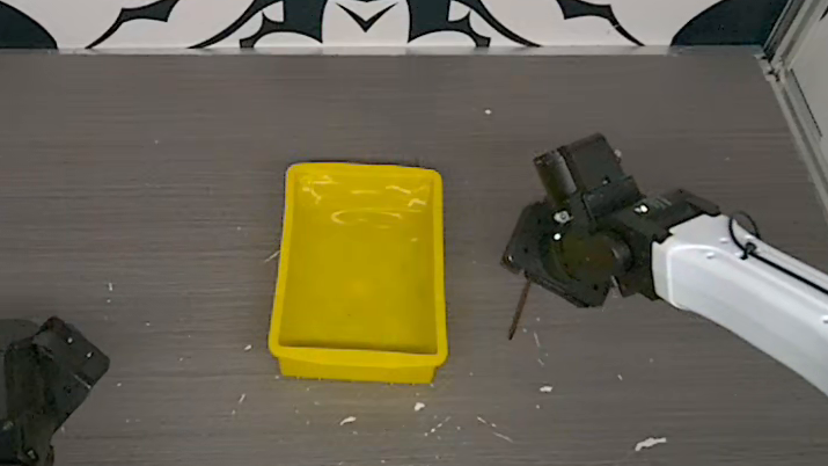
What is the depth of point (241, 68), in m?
1.26
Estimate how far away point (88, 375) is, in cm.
76.8
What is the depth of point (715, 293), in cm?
59.7
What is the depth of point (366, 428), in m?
0.90
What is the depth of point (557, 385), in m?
0.93
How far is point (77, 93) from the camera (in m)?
1.26
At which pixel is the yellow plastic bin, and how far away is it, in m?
(357, 296), 0.992 m
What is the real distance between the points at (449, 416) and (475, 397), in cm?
3.9
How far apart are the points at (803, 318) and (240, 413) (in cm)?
56.3
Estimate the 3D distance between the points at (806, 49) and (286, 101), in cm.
74.0
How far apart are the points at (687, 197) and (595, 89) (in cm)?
58.6
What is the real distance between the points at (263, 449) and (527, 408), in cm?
27.5
